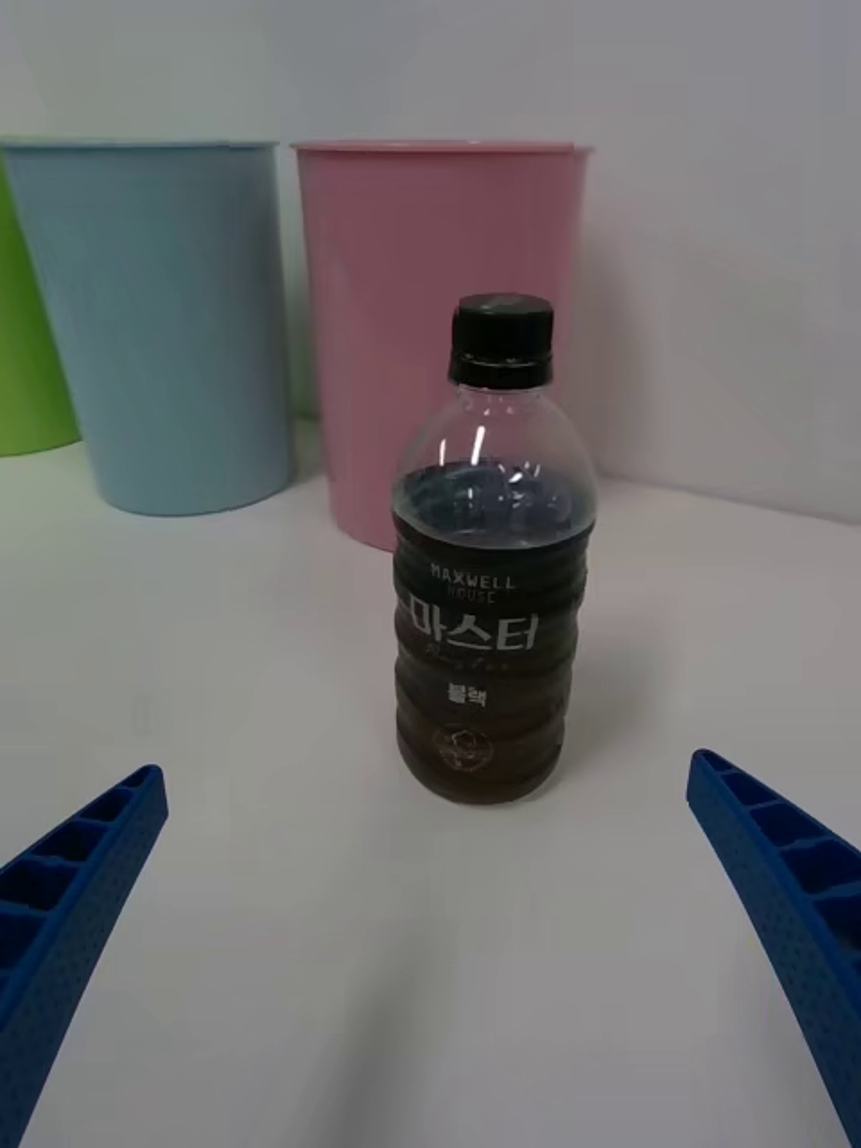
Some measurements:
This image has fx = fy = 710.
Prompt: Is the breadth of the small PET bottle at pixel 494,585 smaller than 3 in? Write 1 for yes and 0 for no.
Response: 1

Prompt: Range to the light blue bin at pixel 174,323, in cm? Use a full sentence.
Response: The depth of the light blue bin at pixel 174,323 is 42.1 cm.

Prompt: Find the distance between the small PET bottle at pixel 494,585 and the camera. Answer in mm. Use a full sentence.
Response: The camera sees the small PET bottle at pixel 494,585 at a depth of 218 mm.

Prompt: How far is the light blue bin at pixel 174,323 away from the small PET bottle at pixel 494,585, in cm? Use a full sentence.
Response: Going straight from the light blue bin at pixel 174,323 to the small PET bottle at pixel 494,585 covers 30.7 cm.

